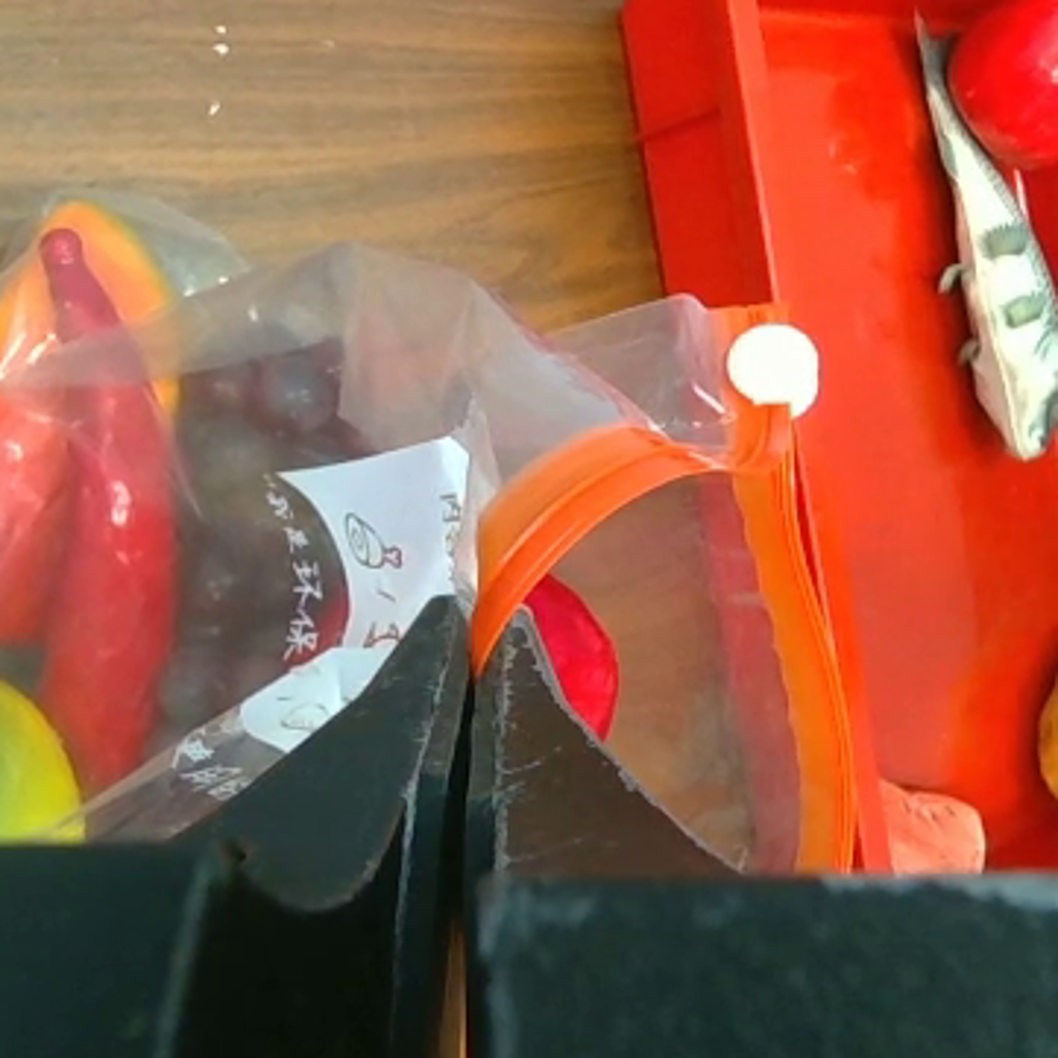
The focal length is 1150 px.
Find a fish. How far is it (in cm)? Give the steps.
Position in the image: (1015, 353)
Endpoints: (915, 17), (1045, 446)
Size in the image = √((1045 − 915)² + (446 − 17)²) = 448 px
True size ≈ 21.1 cm
Depth = focal length × true size ÷ size in the image = 1150 × 21.1 ÷ 448 = 54.2 cm
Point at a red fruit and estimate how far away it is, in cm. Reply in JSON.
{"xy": [1041, 74], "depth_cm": 50.8}
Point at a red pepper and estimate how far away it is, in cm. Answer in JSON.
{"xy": [109, 605], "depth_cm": 31.2}
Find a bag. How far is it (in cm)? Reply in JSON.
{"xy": [189, 479], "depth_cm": 33.6}
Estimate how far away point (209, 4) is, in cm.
35.8
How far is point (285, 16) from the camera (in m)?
0.373
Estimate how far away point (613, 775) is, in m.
0.090
